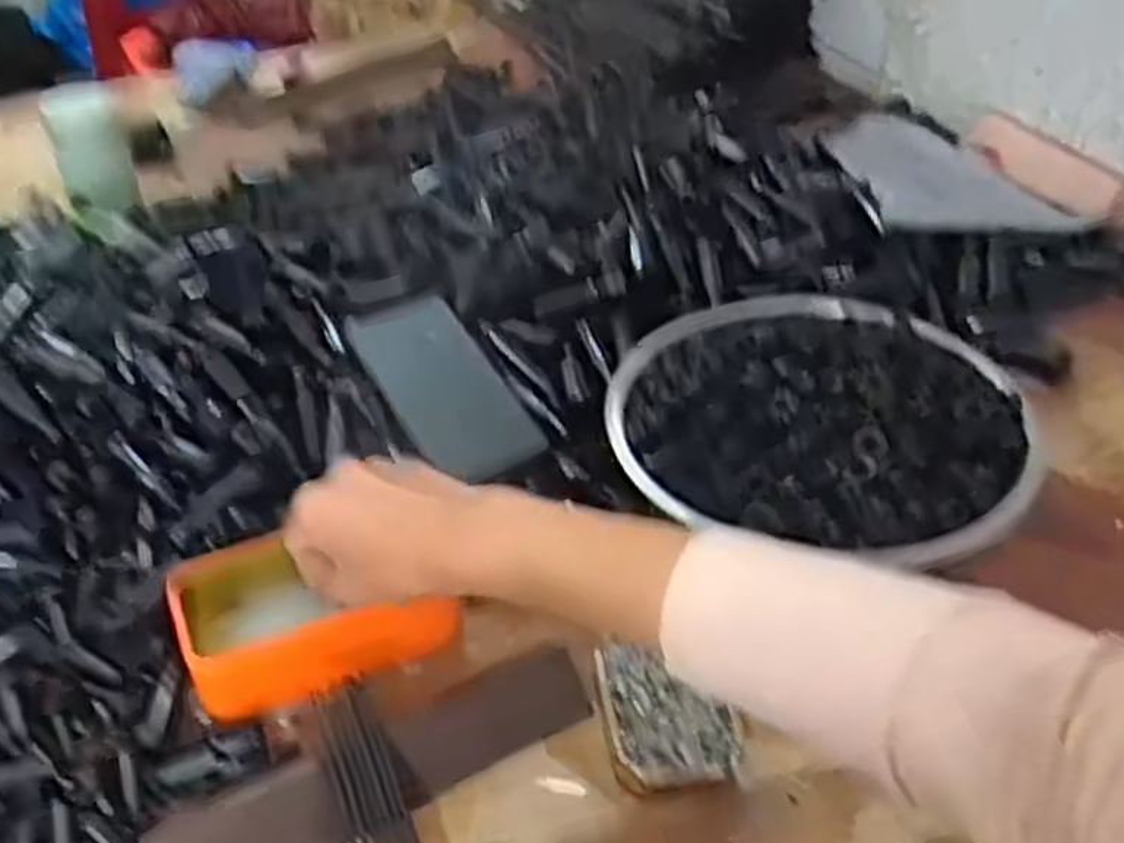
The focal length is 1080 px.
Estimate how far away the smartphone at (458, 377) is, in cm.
70.9
